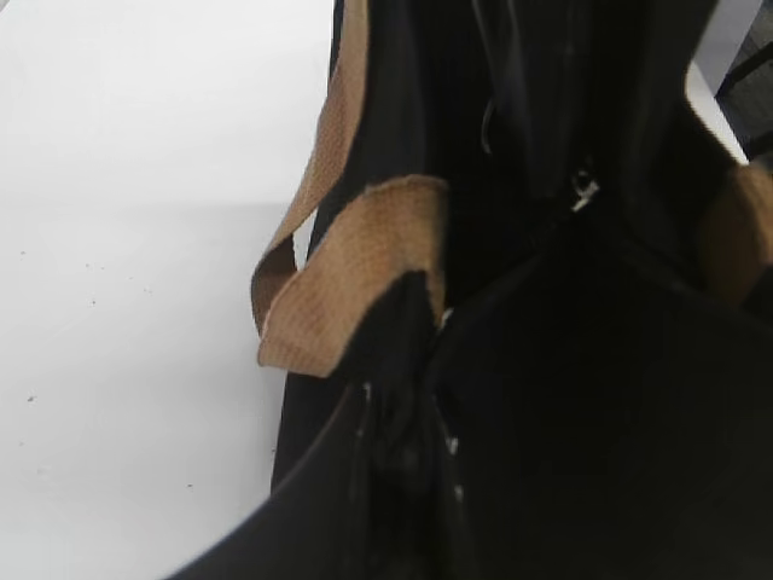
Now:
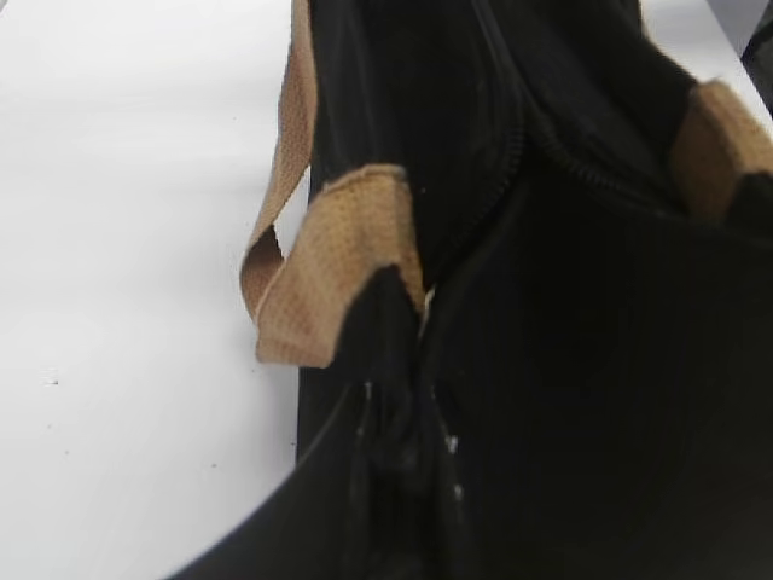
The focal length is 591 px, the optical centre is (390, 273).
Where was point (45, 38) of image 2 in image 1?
[19, 61]
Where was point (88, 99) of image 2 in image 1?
[61, 123]
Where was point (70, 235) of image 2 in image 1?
[36, 258]
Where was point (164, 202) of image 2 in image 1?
[134, 227]
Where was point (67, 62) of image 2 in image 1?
[40, 86]
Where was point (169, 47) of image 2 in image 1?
[145, 75]
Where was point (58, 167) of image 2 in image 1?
[27, 190]
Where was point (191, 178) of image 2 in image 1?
[163, 204]
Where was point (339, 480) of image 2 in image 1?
on the gripper
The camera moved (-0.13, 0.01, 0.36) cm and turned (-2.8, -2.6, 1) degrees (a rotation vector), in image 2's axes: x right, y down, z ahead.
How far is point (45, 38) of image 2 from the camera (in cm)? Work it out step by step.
Match in image 1: (19, 61)
Lens distortion: small
Without the rotation = (19, 61) rotated by (2.8, 2.6, -1) degrees = (45, 40)
Parallax in y = 40 - 38 = 2 px, too small to triangulate
Estimated depth ≈ 40.1 cm
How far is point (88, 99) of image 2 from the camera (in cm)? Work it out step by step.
Match in image 1: (61, 123)
Lens distortion: small
Without the rotation = (61, 123) rotated by (2.8, 2.6, -1) degrees = (88, 101)
Parallax in y = 101 - 99 = 2 px, too small to triangulate
Estimated depth ≈ 36.8 cm
